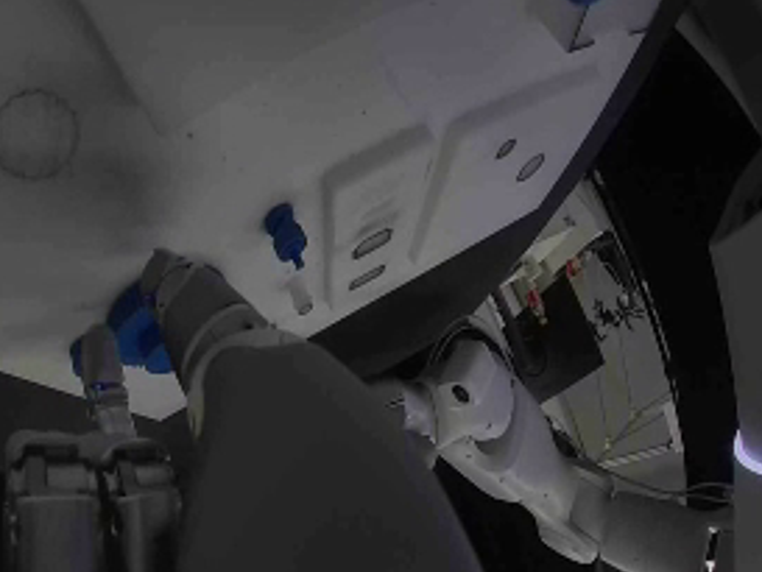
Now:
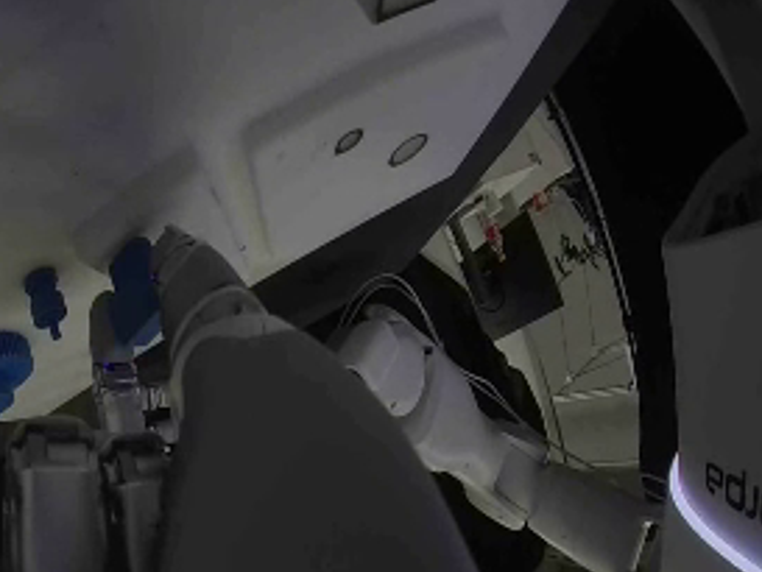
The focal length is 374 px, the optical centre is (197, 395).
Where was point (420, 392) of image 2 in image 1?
[509, 417]
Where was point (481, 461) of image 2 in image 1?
[557, 494]
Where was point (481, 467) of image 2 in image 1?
[557, 499]
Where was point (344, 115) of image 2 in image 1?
[511, 124]
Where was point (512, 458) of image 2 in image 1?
[583, 491]
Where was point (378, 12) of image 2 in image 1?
[571, 43]
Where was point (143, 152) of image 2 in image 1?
[405, 111]
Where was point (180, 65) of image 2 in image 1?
[452, 49]
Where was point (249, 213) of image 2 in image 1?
[424, 205]
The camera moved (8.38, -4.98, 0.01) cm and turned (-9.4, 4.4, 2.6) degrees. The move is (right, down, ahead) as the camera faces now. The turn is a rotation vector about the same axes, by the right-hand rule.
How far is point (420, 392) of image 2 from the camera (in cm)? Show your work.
Match in image 1: (509, 417)
Lens distortion: too large to triangulate
Depth: about 35.3 cm
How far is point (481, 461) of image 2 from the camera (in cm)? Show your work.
Match in image 1: (557, 494)
Lens distortion: too large to triangulate
Depth: about 40.4 cm
